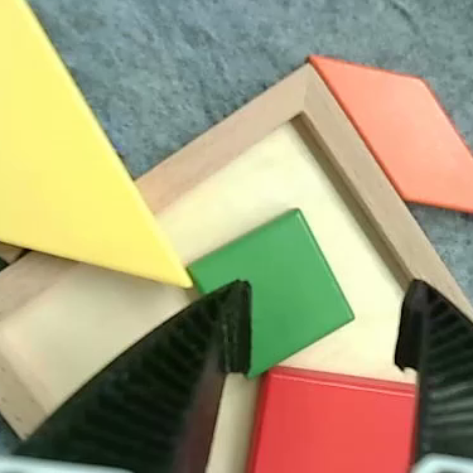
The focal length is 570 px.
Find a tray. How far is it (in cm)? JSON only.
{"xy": [236, 134], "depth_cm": 15.5}
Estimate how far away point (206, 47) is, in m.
0.162
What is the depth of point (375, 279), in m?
0.170
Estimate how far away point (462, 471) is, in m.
0.074
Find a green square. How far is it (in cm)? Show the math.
Pixel: (268, 281)
Endpoints: (241, 236), (302, 348)
Apparent size = sqrt((302 - 241)**2 + (348 - 236)**2) = 128 px
Real size ~ 3.5 cm
Depth = focal length * real size / apparent size = 570 * 3.5 / 128 = 15.6 cm
